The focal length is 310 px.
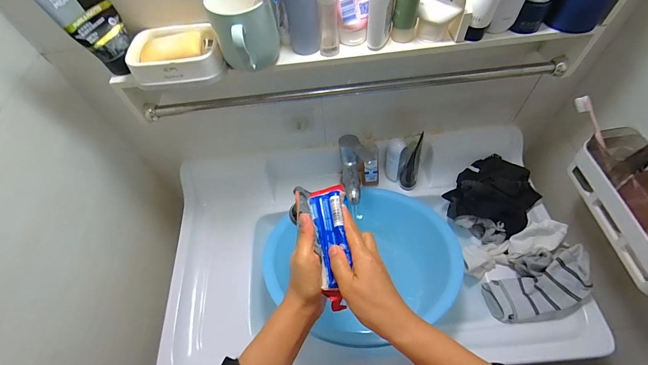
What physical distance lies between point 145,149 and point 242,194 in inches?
9.19

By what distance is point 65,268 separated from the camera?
0.51 m

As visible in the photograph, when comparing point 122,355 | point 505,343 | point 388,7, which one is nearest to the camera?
point 388,7

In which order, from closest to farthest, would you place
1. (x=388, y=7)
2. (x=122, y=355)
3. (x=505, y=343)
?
(x=388, y=7)
(x=505, y=343)
(x=122, y=355)

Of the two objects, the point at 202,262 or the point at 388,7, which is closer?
the point at 388,7

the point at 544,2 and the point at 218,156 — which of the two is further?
the point at 218,156

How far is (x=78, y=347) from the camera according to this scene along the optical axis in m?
0.53

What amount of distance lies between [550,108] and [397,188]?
387 mm

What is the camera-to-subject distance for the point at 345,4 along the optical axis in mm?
410

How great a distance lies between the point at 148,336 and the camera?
26.80 inches

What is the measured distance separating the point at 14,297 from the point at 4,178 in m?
0.16

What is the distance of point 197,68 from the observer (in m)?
0.41

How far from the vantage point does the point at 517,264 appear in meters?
0.60

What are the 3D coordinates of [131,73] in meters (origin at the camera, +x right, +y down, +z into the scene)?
(-0.269, -0.153, 0.433)

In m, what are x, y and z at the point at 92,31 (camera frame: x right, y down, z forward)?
(-0.304, -0.198, 0.406)

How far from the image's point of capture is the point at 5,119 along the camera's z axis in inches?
16.93

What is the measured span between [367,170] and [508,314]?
1.295 ft

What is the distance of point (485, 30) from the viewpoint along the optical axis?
42.9 centimetres

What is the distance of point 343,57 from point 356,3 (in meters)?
0.07

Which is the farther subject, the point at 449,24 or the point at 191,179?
the point at 191,179

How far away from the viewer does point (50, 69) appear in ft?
1.68

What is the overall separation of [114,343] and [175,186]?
1.142 feet

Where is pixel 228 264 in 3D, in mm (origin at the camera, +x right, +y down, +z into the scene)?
(-211, 182, 687)
